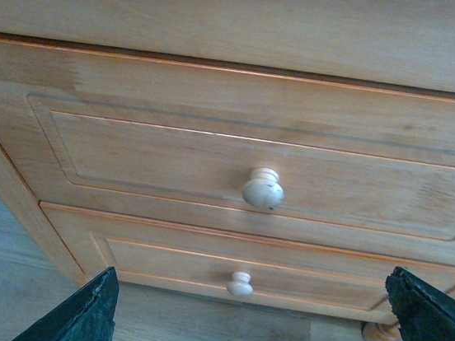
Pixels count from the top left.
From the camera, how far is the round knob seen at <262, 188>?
I'd say 0.195 m.
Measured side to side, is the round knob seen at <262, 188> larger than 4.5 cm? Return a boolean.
False
